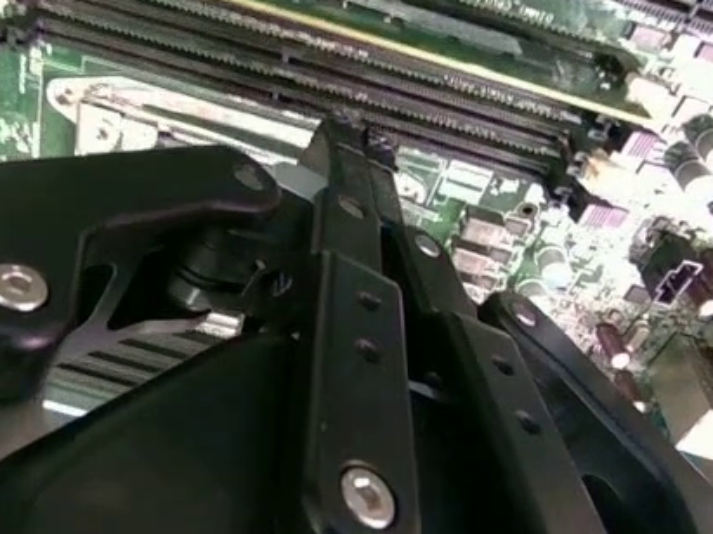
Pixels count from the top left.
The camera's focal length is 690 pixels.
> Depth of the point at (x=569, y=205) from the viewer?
169 millimetres.
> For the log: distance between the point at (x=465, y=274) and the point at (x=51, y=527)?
151 millimetres.
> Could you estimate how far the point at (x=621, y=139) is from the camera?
155 millimetres.
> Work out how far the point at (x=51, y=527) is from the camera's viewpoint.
55 millimetres.
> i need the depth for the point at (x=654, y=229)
189 millimetres.
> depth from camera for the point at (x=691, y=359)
204 millimetres.
